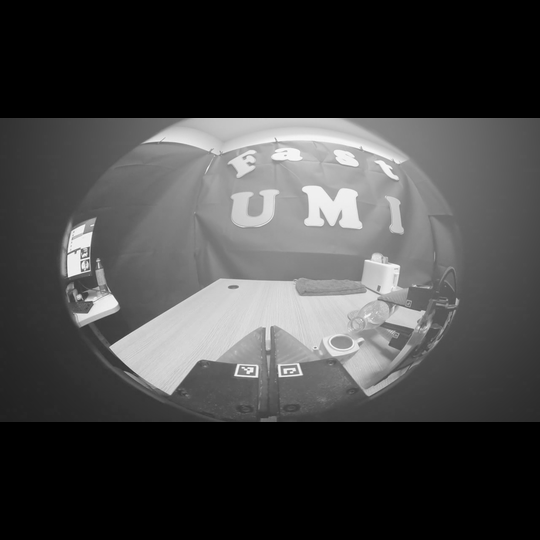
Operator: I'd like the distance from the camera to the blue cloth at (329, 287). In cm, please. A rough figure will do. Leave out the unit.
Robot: 54
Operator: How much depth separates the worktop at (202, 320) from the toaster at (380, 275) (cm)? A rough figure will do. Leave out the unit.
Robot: 13
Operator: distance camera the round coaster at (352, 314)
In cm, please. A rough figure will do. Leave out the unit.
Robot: 34
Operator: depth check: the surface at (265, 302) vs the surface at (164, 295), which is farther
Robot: surface at (164, 295)
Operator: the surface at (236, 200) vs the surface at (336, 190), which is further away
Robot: surface at (236, 200)
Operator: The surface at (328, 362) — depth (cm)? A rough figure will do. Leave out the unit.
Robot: 6
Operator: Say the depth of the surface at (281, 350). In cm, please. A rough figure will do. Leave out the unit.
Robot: 10
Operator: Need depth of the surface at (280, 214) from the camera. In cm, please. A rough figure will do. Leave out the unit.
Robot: 69
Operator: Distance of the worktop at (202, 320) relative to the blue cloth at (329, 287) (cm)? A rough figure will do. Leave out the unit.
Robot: 51
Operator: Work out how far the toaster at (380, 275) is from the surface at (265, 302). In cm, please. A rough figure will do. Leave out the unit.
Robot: 52
